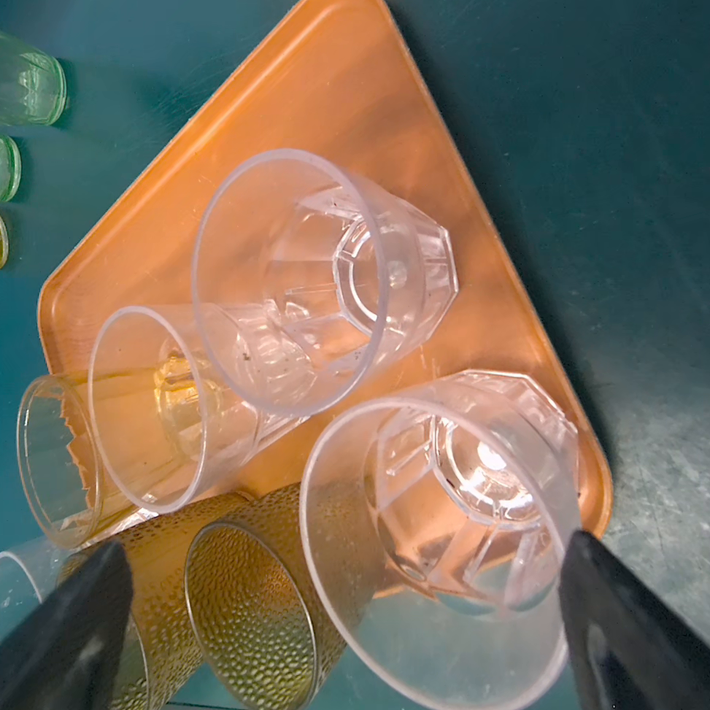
1. I need to point straight at the orange tray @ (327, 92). How much left/right, how much up/down?
1: left: 0.000 meters, then up: 0.054 meters
2: left: 0.000 meters, then down: 0.054 meters
1
2. What forward distance along the gripper's axis separates the fingertips from the orange tray?
1: 0.215 meters
2: 0.447 meters
1
